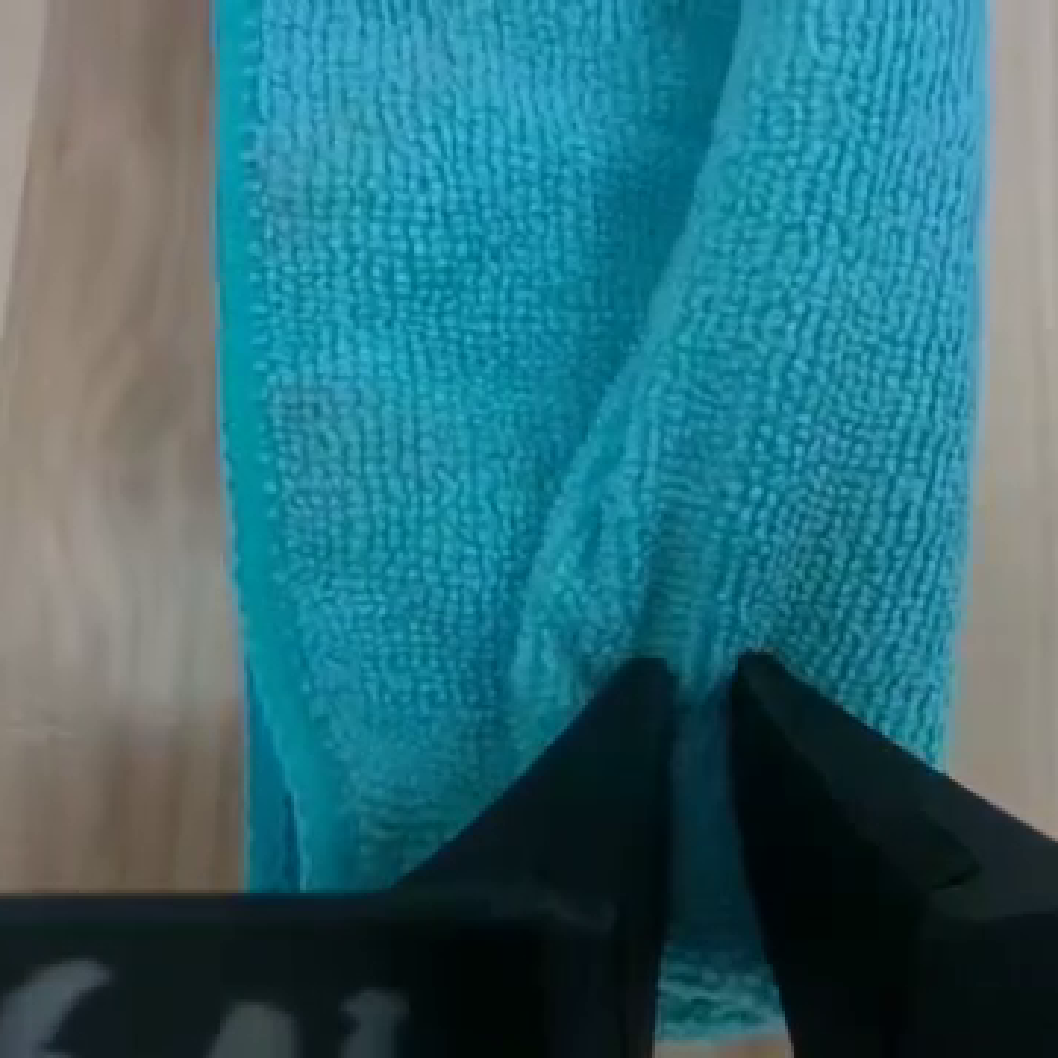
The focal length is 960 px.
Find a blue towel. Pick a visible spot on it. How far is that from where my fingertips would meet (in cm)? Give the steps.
Where the fingertips would meet: at (693, 705), depth ≈ 11.0 cm
Blue towel: at (601, 210), depth ≈ 11.6 cm
Forward = object depth - fingertip depth = 11.6 - 11.0 = 0.6 cm
Right of the fingertips ≈ -1.1 cm
Down from the fingertips ≈ -5.9 cm
Straight-line distance = √(forward² + right² + down²) = √(0.6² + (-1.1)² + (-5.9)²) = 6.0 cm
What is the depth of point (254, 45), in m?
0.112
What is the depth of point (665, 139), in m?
0.117
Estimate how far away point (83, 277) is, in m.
0.129
